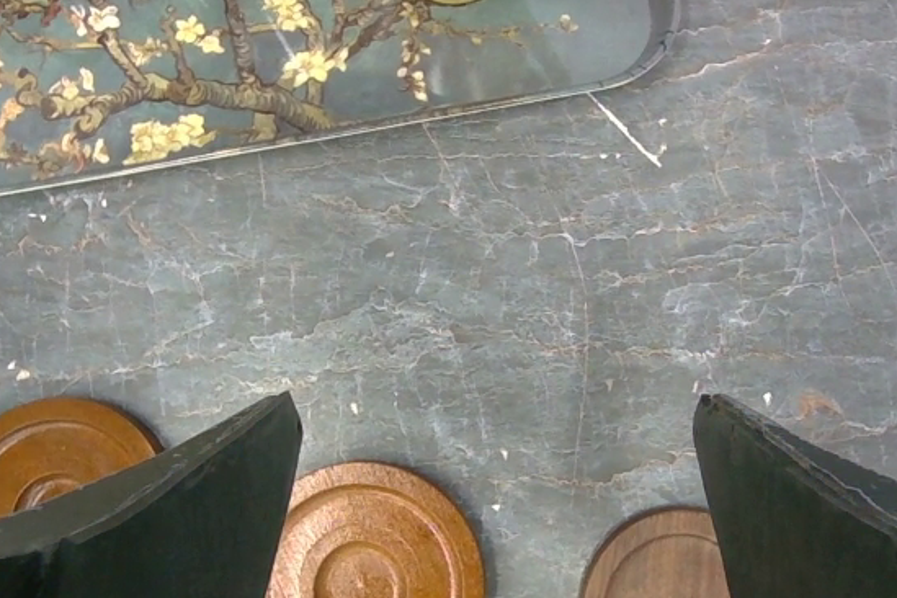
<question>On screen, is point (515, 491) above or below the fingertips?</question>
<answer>Below</answer>
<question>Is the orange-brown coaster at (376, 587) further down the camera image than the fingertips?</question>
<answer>Yes</answer>
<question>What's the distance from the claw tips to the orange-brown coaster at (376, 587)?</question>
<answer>About 19.3 cm</answer>
